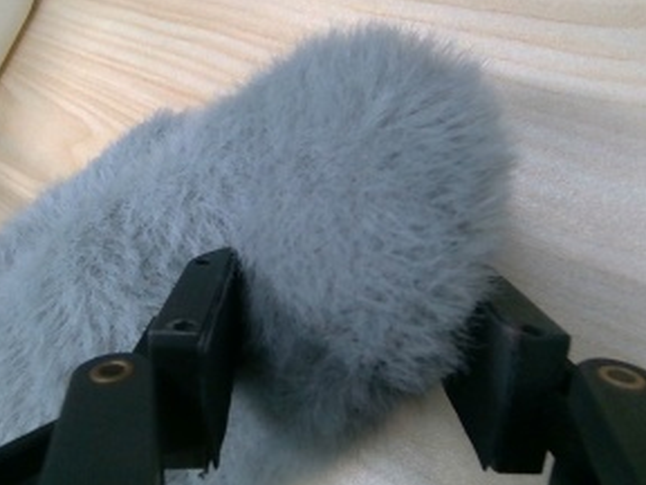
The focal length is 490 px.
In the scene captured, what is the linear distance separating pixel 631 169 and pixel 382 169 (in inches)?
2.47

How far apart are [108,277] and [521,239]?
0.098m

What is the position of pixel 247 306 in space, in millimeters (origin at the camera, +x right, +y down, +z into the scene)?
(-15, 13, 95)

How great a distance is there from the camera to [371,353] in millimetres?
84

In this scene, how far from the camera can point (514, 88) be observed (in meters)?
0.131

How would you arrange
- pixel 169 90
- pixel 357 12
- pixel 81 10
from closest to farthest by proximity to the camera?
pixel 357 12 → pixel 169 90 → pixel 81 10

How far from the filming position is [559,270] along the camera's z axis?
11.5 centimetres

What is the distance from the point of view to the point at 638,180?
0.372 ft

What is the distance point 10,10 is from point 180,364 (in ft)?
0.894

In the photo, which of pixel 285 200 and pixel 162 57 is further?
pixel 162 57

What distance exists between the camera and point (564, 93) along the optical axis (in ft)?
0.412

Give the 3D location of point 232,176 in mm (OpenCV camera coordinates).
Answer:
(-22, -16, 114)

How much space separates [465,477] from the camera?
11.2cm

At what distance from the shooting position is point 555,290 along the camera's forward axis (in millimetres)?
114

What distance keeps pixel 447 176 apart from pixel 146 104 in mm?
152

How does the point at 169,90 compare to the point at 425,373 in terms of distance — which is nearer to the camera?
the point at 425,373

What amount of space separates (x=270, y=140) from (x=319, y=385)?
0.056 metres

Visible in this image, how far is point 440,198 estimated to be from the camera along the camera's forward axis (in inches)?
3.40

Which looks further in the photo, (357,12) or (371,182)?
(357,12)

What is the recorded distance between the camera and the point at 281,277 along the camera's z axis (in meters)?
0.093

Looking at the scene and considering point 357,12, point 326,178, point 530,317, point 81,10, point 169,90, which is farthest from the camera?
point 81,10

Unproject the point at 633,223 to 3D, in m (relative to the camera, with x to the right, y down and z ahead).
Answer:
(0.068, -0.004, 0.111)

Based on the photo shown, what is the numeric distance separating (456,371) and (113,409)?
58 mm
